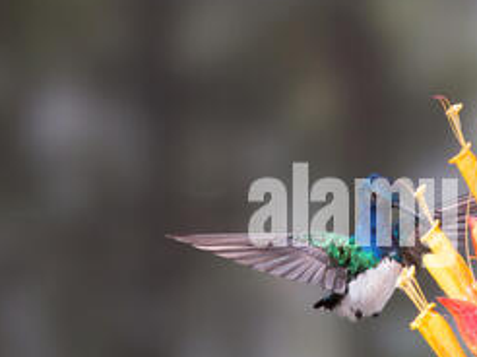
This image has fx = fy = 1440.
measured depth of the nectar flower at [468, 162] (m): 0.426
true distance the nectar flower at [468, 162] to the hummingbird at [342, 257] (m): 0.152
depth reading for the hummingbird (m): 0.570
